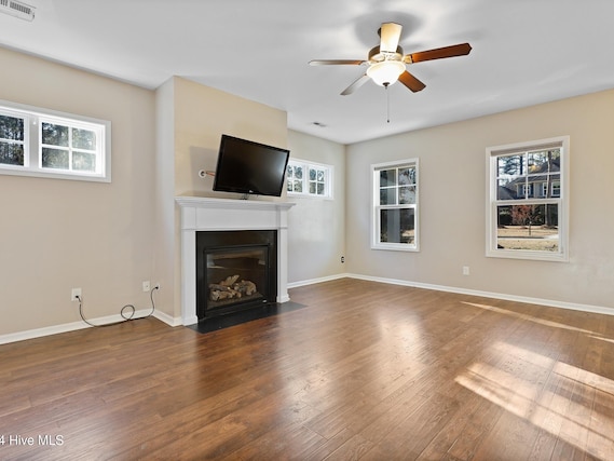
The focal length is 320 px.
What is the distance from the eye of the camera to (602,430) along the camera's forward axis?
1.67 meters

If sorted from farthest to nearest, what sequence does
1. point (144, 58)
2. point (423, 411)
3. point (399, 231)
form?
1. point (399, 231)
2. point (144, 58)
3. point (423, 411)

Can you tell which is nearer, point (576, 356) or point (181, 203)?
point (576, 356)

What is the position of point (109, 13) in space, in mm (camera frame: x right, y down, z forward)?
(-1468, -1612, 2424)

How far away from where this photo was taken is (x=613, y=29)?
2.58 m

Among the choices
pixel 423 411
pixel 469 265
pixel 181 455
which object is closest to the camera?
pixel 181 455

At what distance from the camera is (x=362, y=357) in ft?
8.48

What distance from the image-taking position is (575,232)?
13.0 feet

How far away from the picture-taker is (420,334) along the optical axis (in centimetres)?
312

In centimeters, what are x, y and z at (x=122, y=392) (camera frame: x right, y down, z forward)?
(-118, 103, 208)

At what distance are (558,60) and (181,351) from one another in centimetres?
439

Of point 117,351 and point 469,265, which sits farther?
point 469,265

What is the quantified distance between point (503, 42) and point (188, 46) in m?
2.76

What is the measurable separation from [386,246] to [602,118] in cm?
332

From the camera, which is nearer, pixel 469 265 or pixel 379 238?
pixel 469 265

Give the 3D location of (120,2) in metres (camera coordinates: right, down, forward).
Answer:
(-1.32, -1.62, 2.31)

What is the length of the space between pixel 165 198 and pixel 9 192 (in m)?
1.30

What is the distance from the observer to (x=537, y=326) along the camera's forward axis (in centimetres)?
332

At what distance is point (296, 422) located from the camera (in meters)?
1.75

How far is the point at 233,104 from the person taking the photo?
4.00m

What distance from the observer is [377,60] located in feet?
8.45

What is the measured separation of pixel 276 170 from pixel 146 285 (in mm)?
2070

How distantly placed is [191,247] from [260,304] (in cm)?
123
